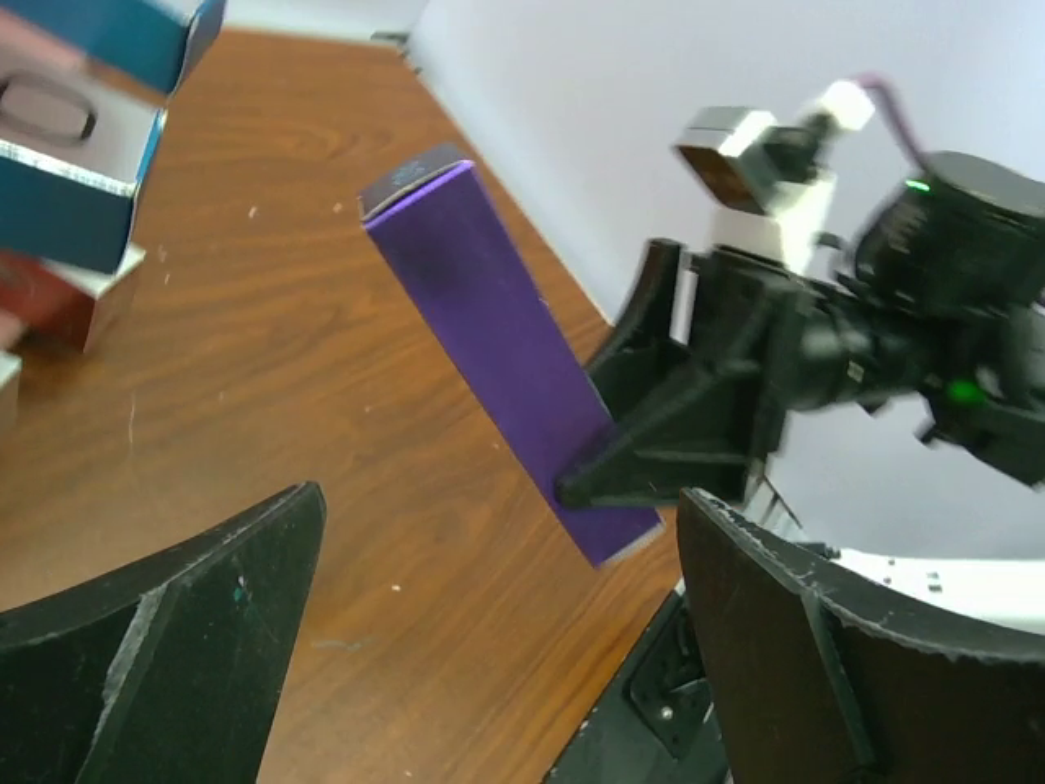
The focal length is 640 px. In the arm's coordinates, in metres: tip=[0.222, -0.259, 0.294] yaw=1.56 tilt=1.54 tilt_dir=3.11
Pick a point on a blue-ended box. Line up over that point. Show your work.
Blue-ended box: at (77, 139)
Spot straight below the gripper: (205, 734)
Offset right in the picture ≈ -0.123 m
Offset up in the picture ≈ 0.104 m
Picture right, in the arm's axes = (cos(yaw), sin(yaw)) = (cos(1.56), sin(1.56)) = (0.011, 1.000)
Picture up, in the arm's axes = (-sin(yaw), cos(yaw)) = (-1.000, 0.011)
Move = offset right × picture right + offset up × picture up = -0.123 × (0.011, 1.000) + 0.104 × (-1.000, 0.011) = (-0.105, -0.122) m
Target = tip + move = (0.222, -0.259) + (-0.105, -0.122) = (0.117, -0.381) m
Distance to move = √((-0.105)² + (-0.122)²) = 0.161 m
Lined up already (within 0.02 m)? 0.161 ≥ 0.02, so no
